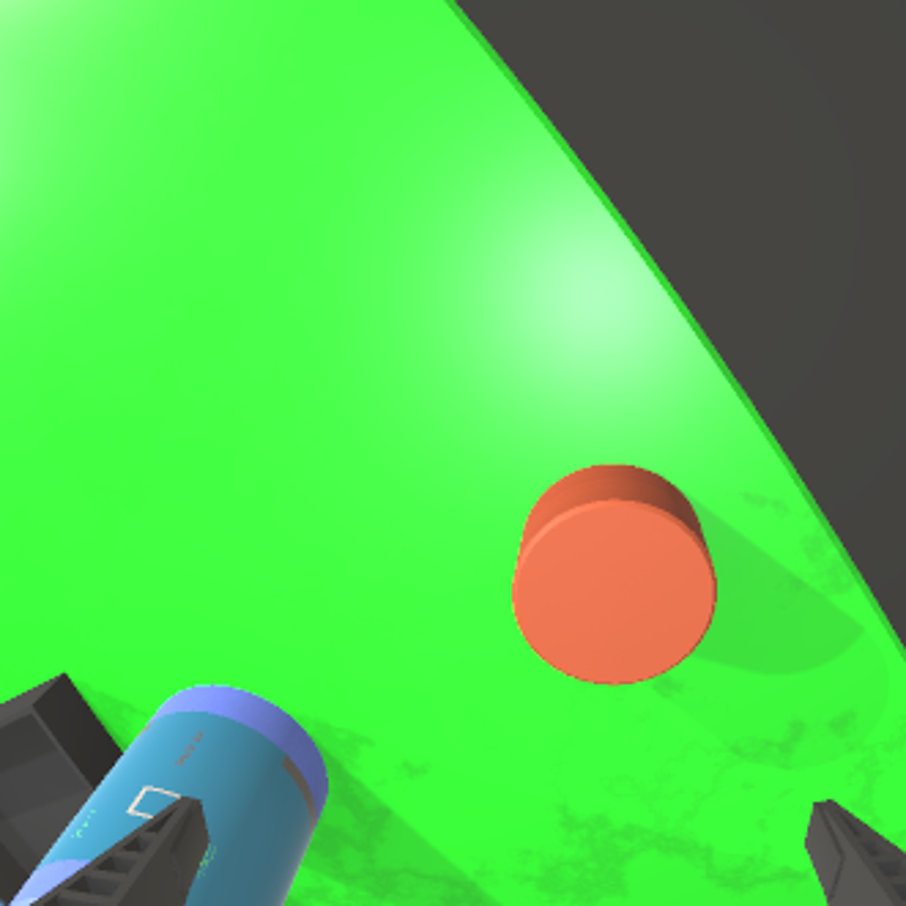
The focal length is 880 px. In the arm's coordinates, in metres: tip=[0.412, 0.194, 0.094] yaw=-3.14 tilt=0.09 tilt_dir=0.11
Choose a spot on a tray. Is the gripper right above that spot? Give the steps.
Tray: pixel (17, 784)
Going straight down, the gripper lands at: (533, 642)
Offset right in the picture ≈ -0.185 m
Offset up in the picture ≈ -0.093 m
Picture right, in the arm's axes = (cos(yaw), sin(yaw)) = (cos(-3.14), sin(-3.14)) = (-1.000, -0.002)
Picture up, in the arm's axes = (-sin(yaw), cos(yaw)) = (0.002, -1.000)
Move = offset right × picture right + offset up × picture up = -0.185 × (-1.000, -0.002) + (-0.093) × (0.002, -1.000) = (0.185, 0.093) m
New position = tip + move = (0.412, 0.194) + (0.185, 0.093) = (0.597, 0.287) m
Length of the move = √(0.185² + 0.093²) = 0.207 m
Lined up (within 0.02 m)? 0.207 ≥ 0.02, so no
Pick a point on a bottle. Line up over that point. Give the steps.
Bottle: pixel (244, 806)
Going straight down, the gripper lands at: (533, 642)
Offset right in the picture ≈ -0.072 m
Offset up in the picture ≈ -0.047 m
Picture right, in the arm's axes = (cos(yaw), sin(yaw)) = (cos(-3.14), sin(-3.14)) = (-1.000, -0.002)
Picture up, in the arm's axes = (-sin(yaw), cos(yaw)) = (0.002, -1.000)
Move = offset right × picture right + offset up × picture up = -0.072 × (-1.000, -0.002) + (-0.047) × (0.002, -1.000) = (0.072, 0.047) m
New position = tip + move = (0.412, 0.194) + (0.072, 0.047) = (0.484, 0.241) m
Length of the move = √(0.072² + 0.047²) = 0.086 m
Lined up before moving (within 0.02 m)? 0.086 ≥ 0.02, so no
